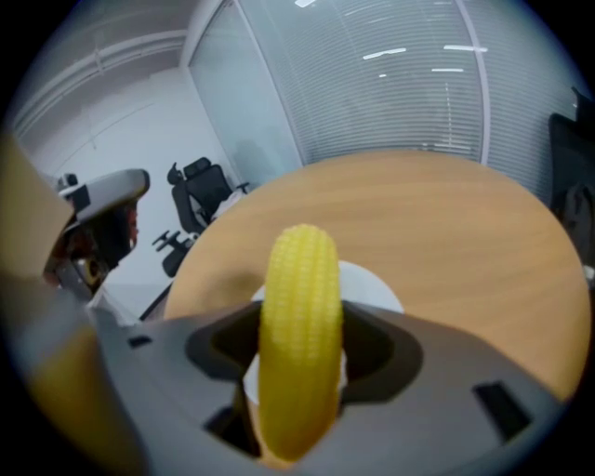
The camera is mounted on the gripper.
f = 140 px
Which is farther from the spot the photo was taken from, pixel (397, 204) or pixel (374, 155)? Pixel (374, 155)
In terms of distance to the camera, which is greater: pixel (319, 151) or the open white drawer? I'd need a view that shows the open white drawer, and this one doesn't.
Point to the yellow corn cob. (300, 334)
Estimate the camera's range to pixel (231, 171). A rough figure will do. 175 centimetres
